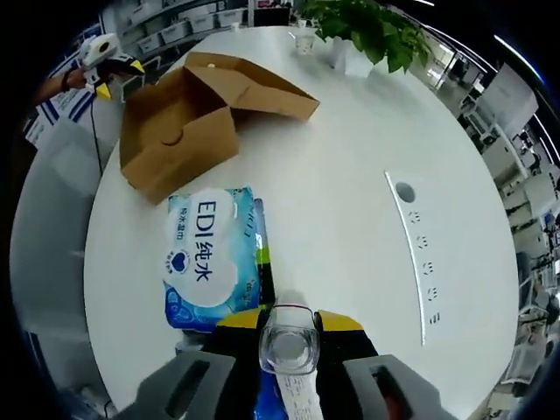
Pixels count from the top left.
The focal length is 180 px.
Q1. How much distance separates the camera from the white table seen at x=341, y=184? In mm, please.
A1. 255 millimeters.

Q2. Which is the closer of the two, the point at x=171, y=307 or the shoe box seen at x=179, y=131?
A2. The point at x=171, y=307.

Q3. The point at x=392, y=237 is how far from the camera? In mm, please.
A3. 234 millimeters.

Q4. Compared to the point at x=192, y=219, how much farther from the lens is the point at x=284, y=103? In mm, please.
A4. 62 millimeters.

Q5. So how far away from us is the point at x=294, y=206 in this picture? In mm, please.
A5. 237 millimeters.

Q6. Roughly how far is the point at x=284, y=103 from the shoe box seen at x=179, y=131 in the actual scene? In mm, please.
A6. 142 millimeters.

